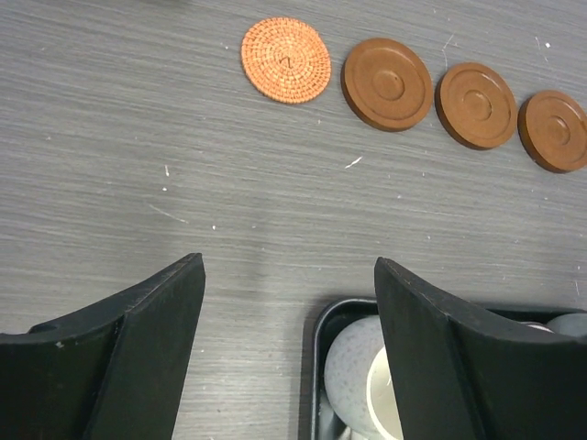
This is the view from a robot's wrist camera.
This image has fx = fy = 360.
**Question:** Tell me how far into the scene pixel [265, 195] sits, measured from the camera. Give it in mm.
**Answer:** 345

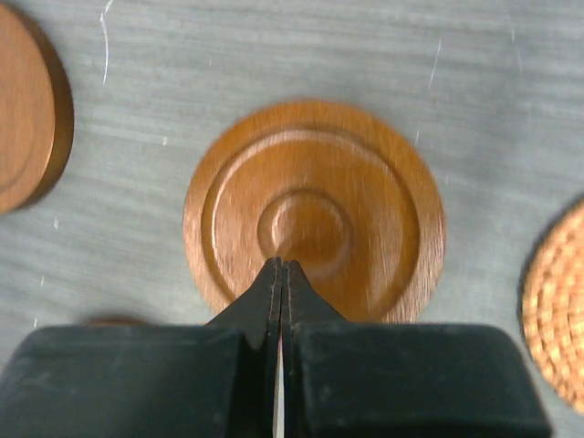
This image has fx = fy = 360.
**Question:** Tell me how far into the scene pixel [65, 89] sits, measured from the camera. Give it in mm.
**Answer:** 171

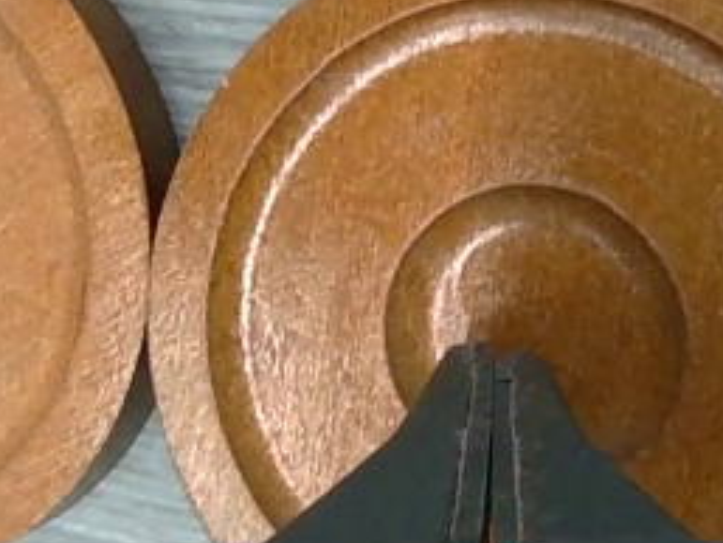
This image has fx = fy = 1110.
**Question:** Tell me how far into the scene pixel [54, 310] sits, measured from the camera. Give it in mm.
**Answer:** 170

